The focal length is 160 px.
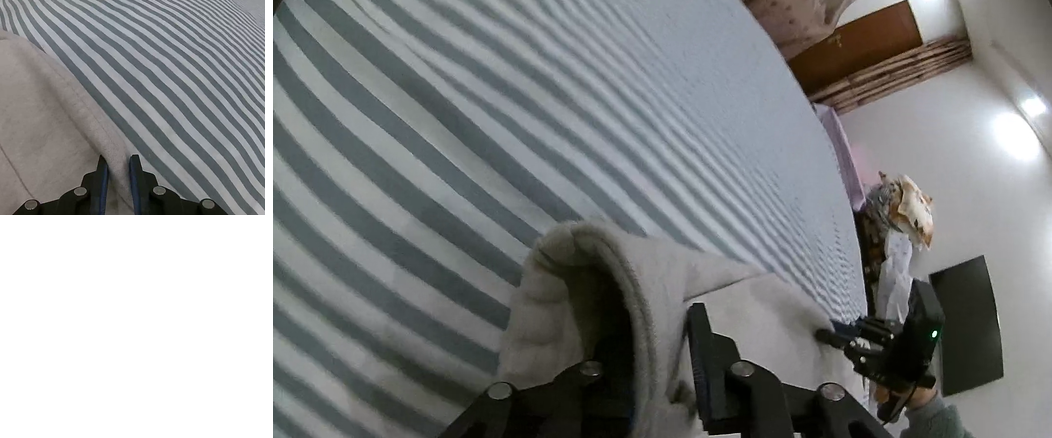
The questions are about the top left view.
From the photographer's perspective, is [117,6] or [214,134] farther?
[117,6]

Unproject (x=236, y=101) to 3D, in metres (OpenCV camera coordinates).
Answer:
(0.122, -0.009, 0.161)

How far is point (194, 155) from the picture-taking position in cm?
13.5

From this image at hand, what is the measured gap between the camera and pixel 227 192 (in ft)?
0.399

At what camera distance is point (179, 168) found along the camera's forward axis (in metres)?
0.130

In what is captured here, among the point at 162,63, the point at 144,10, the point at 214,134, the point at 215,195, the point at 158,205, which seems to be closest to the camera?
the point at 158,205

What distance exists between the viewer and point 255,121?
5.95 inches

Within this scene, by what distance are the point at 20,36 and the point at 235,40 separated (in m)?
0.344

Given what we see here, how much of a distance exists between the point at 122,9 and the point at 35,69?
0.516ft

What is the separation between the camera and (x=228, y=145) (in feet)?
0.459

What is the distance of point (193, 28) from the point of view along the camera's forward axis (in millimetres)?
206

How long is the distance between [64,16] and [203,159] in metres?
0.267

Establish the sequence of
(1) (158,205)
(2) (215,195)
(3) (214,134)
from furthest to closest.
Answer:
(3) (214,134), (2) (215,195), (1) (158,205)

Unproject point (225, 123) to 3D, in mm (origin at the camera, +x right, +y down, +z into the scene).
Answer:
(98, 15, 150)

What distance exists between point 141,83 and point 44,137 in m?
0.110

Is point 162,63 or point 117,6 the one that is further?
point 117,6

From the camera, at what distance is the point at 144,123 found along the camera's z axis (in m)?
0.146

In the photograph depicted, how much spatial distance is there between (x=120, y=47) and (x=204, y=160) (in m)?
0.152

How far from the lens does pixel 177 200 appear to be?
70mm

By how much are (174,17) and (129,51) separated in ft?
0.348

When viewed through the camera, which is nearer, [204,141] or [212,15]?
[204,141]

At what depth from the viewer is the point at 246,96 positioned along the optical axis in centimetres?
16.4

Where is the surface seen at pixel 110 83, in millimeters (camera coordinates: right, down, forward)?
(-22, -24, 162)
